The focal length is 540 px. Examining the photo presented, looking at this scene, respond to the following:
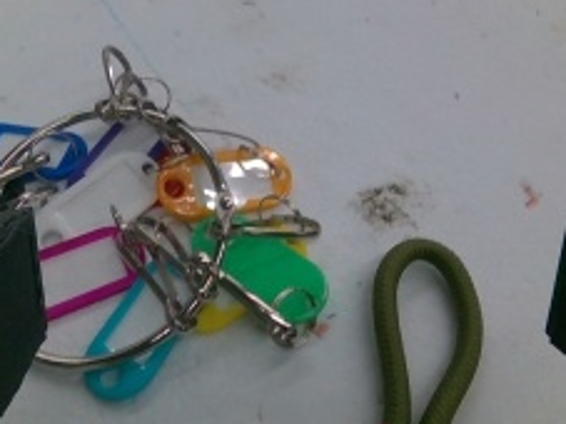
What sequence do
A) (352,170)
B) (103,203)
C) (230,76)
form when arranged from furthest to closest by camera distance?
(230,76)
(352,170)
(103,203)

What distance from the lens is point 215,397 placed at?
15.0cm

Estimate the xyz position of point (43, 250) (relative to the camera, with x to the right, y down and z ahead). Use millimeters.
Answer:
(-74, 12, 162)

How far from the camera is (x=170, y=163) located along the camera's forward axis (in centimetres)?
17.6

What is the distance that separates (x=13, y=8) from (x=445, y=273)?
221 millimetres

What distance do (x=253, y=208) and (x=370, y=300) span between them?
4.9cm

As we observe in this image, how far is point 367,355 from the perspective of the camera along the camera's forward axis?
0.163m

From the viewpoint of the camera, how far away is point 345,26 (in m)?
0.254

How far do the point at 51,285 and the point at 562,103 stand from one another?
21.5cm

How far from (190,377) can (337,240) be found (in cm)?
6.6

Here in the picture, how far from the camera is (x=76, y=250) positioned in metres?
0.165

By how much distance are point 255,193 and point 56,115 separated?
0.087 metres

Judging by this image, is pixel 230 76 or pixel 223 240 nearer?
pixel 223 240

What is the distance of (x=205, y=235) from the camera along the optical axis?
16.8cm

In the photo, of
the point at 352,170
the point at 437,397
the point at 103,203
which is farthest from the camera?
the point at 352,170

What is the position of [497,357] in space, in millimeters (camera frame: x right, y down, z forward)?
(64, 44, 167)

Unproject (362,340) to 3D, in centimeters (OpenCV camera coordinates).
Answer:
(2.3, 3.8, 16.5)

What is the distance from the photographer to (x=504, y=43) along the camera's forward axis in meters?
0.258

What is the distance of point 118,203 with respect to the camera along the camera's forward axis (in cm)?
17.5

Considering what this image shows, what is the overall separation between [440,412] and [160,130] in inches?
4.78

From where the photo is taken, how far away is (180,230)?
0.175 m

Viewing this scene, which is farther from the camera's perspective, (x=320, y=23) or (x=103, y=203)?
(x=320, y=23)

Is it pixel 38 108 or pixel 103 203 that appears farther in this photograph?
pixel 38 108
